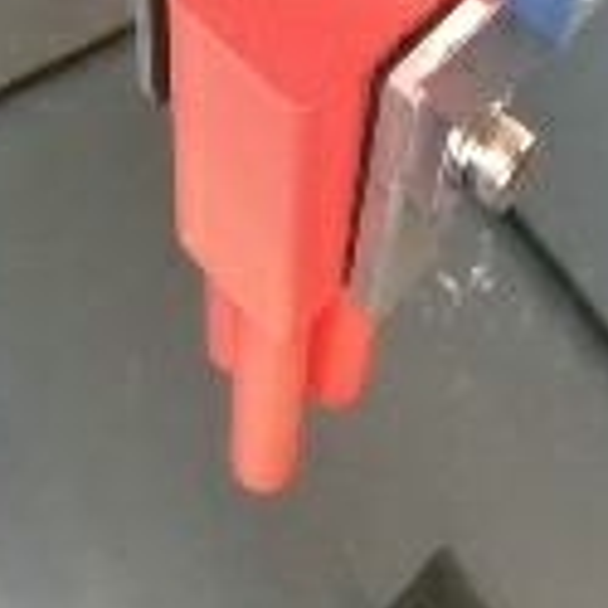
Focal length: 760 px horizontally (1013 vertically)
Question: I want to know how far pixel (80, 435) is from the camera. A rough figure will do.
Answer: 29 centimeters

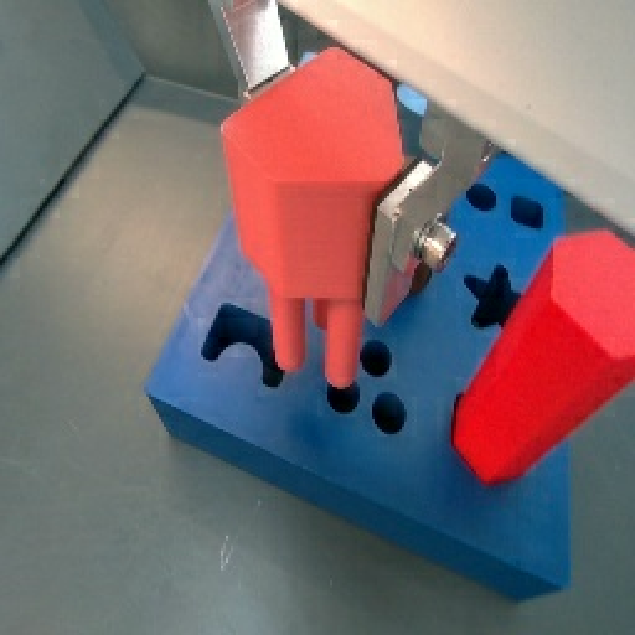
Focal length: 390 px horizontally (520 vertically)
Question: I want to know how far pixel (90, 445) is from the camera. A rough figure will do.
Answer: 25 centimeters

